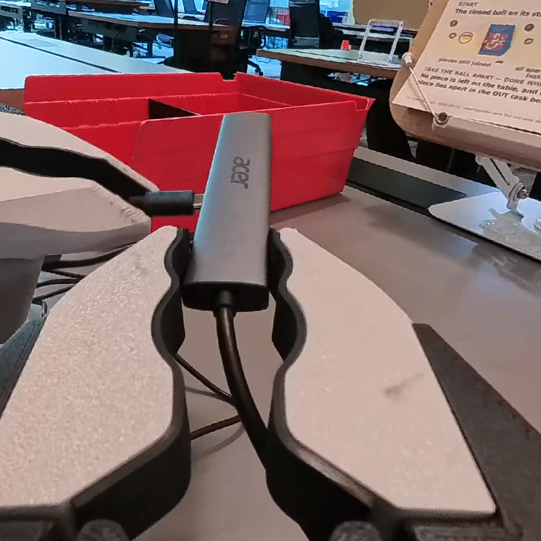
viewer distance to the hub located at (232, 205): 14.6 cm
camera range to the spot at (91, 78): 49.9 cm
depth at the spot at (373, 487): 6.8 cm
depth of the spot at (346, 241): 44.5 cm
